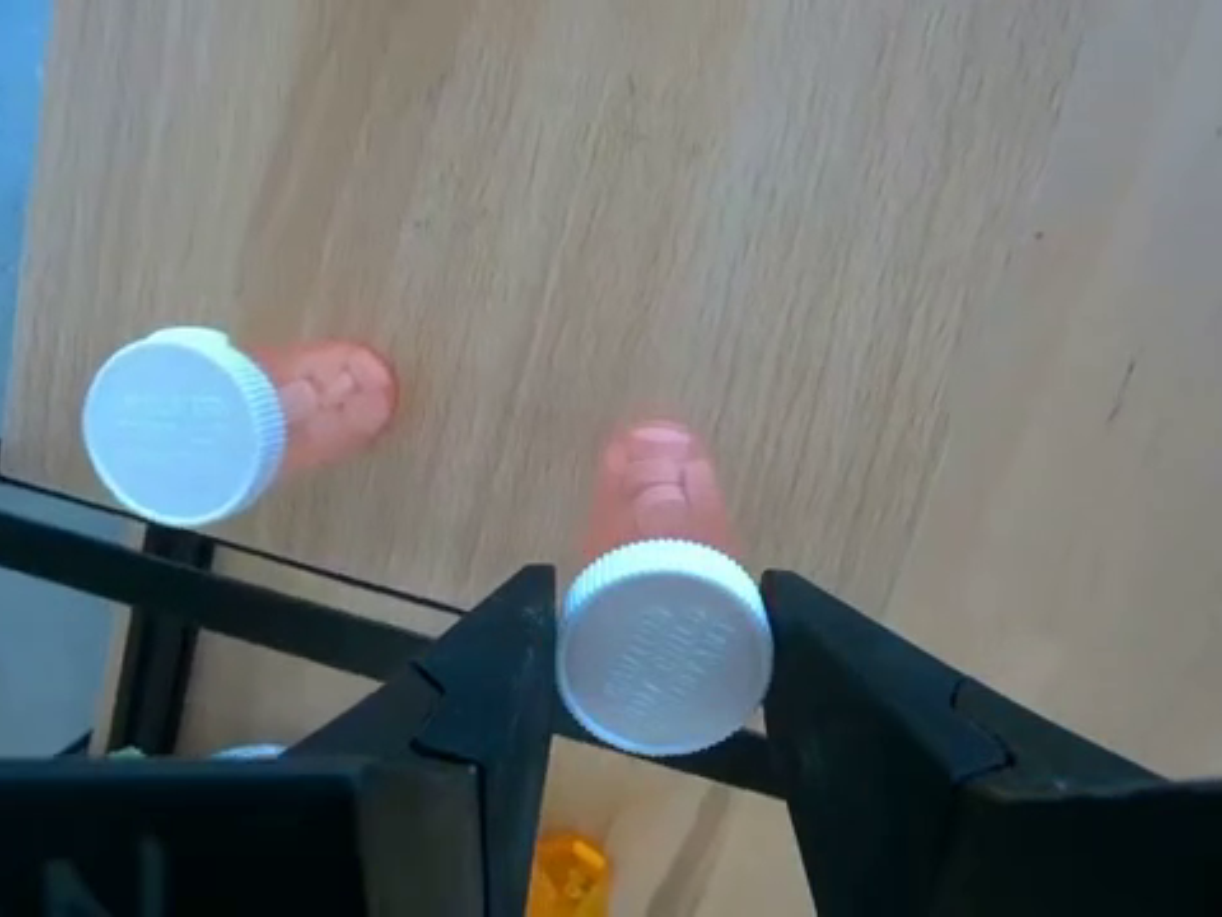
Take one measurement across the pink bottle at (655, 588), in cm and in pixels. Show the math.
True span ≈ 2.1 cm
Opposite edges: (568, 588), (754, 588)
Span in the image = 754 − 568 = 186 px
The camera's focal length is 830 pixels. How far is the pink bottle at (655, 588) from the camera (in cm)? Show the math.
Depth = focal length × true span / span in the image = 830 × 2.1 / 186 = 9.4 cm
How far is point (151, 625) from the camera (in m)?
0.325
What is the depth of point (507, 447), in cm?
16.9
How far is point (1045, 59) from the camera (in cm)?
15.0
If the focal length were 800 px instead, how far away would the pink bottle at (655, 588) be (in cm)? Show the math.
Depth = focal length × true span / span in the image = 800 × 2.1 / 186 = 9.0 cm
